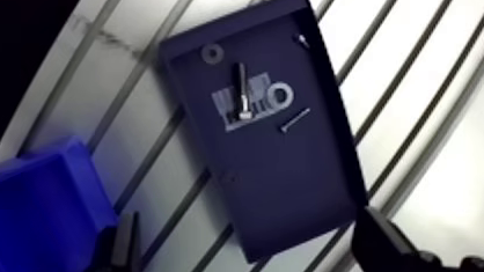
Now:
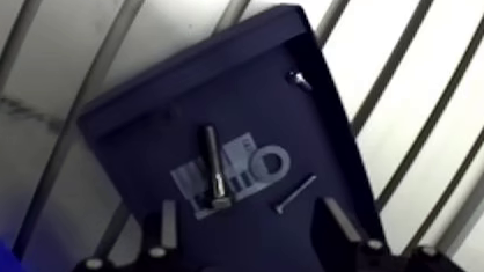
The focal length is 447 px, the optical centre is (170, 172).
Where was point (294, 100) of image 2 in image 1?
[297, 53]
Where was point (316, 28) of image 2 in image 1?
[315, 9]
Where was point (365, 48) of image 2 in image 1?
[347, 25]
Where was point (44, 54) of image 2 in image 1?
[136, 6]
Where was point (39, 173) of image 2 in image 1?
[119, 87]
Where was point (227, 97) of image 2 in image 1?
[254, 47]
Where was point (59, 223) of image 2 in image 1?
[127, 127]
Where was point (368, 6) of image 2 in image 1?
out of view
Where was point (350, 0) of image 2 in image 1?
out of view
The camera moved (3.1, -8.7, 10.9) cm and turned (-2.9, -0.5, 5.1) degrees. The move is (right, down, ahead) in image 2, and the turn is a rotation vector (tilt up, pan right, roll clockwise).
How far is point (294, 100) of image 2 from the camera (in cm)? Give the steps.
Same point in image 1: (297, 53)
Lens distortion: too large to triangulate
Depth by eye ≈ 24.0 cm
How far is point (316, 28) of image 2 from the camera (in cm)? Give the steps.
Same point in image 1: (315, 9)
Lens distortion: too large to triangulate
Depth by eye ≈ 23.6 cm
